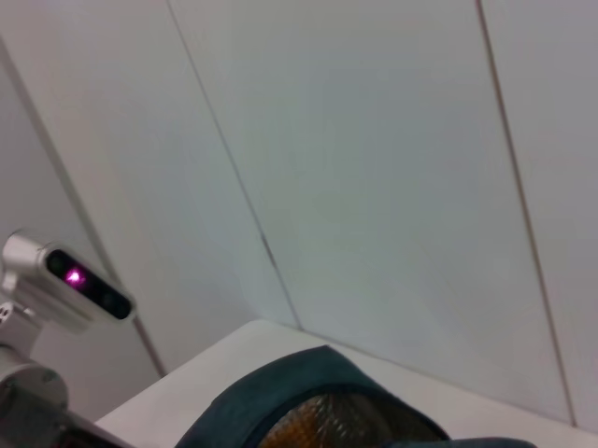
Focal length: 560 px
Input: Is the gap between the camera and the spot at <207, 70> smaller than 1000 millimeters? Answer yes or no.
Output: yes
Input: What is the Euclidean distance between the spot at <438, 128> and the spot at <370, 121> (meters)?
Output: 0.069
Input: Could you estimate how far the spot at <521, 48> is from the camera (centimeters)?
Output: 36.0
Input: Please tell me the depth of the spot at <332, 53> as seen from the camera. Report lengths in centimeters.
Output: 48.1
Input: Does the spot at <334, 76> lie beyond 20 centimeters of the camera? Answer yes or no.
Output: yes
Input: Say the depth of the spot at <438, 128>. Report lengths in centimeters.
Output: 43.8
